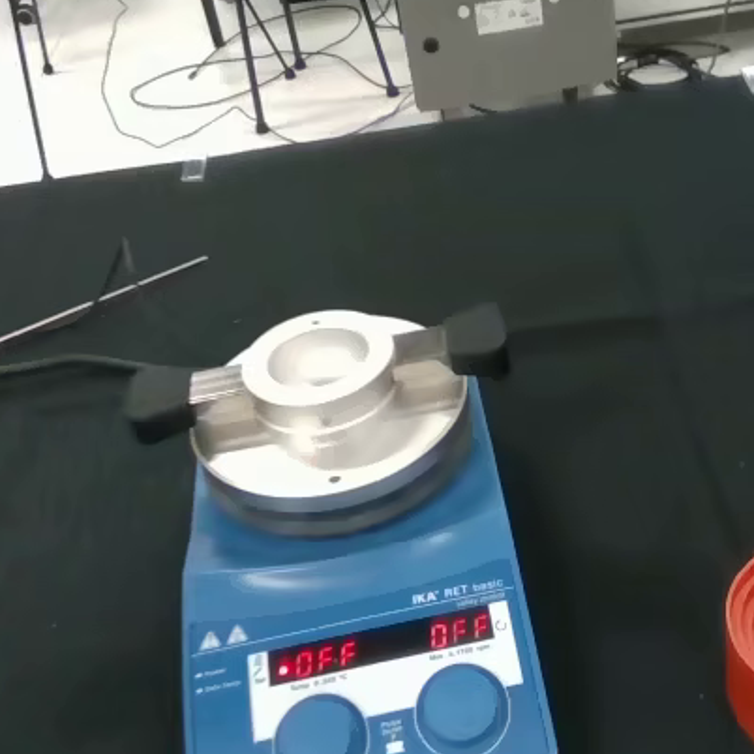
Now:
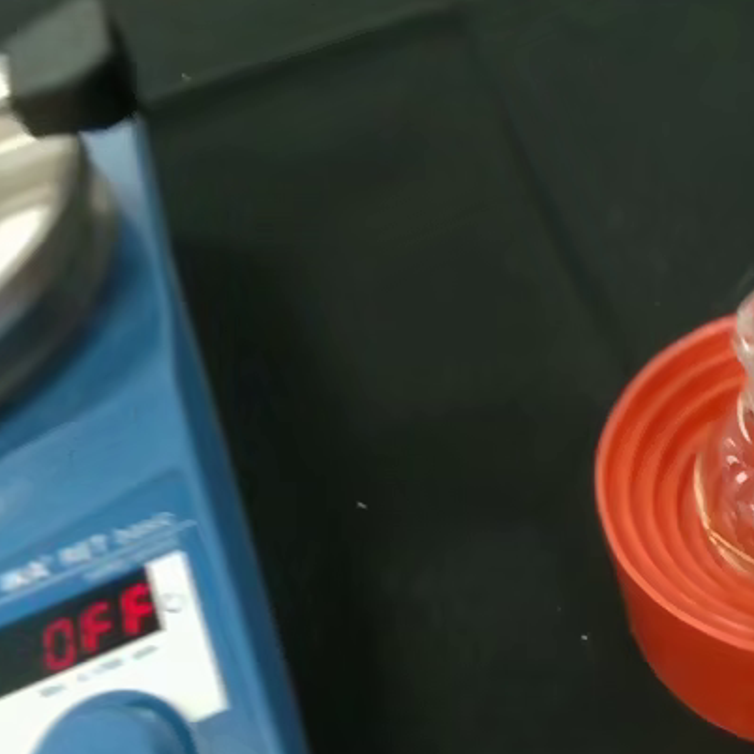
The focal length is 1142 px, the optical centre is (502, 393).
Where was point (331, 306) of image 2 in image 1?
[568, 486]
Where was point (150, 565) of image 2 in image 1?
[489, 604]
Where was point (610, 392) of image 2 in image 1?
[730, 567]
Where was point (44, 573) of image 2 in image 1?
[434, 598]
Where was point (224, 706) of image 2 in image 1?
[521, 681]
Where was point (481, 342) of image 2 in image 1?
[657, 524]
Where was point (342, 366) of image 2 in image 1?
[573, 522]
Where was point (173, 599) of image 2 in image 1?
[500, 623]
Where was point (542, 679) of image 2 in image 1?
[678, 710]
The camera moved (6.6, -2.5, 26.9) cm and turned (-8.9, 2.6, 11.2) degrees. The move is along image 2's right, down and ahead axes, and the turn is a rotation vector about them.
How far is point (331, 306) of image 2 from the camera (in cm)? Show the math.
Match in image 1: (568, 486)
Lens distortion: small
Without the rotation = (568, 486) rotated by (8.9, -2.6, -11.2) degrees = (516, 300)
Shift in x = 516 - 331 = 185 px
Pixels from centre = 516 - 502 = 14 px
Depth = (focal length · move right - pixels from centre · move ahead) / shift = (1142 · 6.6 - 14 · 26.9) / 185 = (7537.2 - 376.6) / 185 = 7160.6 / 185 = 38.7 cm
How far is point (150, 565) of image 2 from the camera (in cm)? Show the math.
Match in image 1: (489, 604)
Lens distortion: small
Without the rotation = (489, 604) rotated by (8.9, -2.6, -11.2) degrees = (461, 429)
Shift in x = 461 - 150 = 311 px
Pixels from centre = 461 - 502 = -41 px
Depth = (focal length · move right - pixels from centre · move ahead) / shift = (1142 · 6.6 - (-41) · 26.9) / 311 = (7537.2 - (-1102.9)) / 311 = 8640.1 / 311 = 27.8 cm
